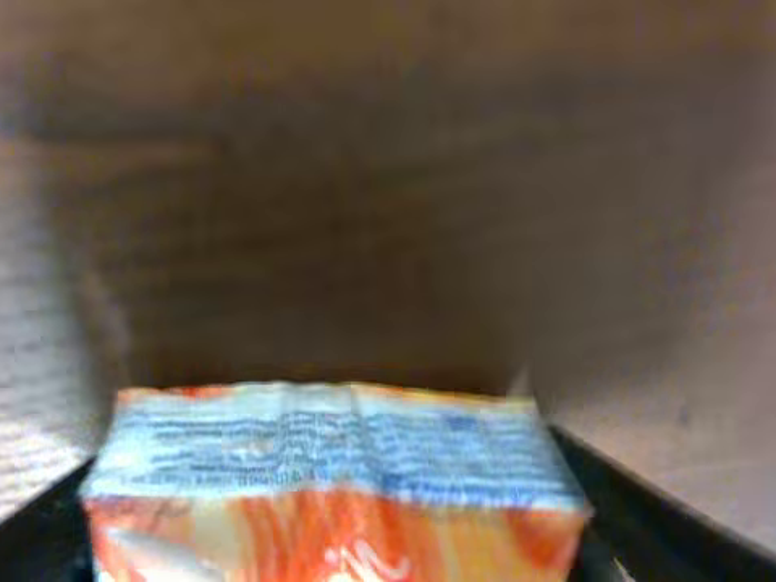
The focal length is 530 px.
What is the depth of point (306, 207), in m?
0.084
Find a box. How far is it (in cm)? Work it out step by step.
Pixel: (333, 484)
Edges: (84, 481), (577, 481)
Apparent span = 577 - 84 = 493 px
Physical span: about 6.8 cm
Depth = focal length * physical span / apparent span = 530 * 6.8 / 493 = 7.3 cm
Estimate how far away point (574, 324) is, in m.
0.095
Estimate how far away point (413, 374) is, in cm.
9.6
